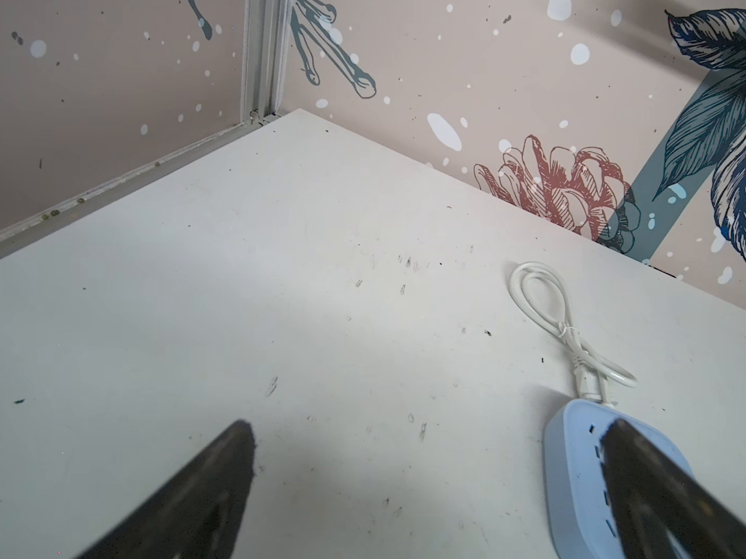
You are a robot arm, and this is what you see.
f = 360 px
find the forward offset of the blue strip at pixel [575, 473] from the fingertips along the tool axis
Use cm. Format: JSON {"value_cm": 6.9}
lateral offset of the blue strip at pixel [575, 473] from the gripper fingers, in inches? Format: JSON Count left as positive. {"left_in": -3.6}
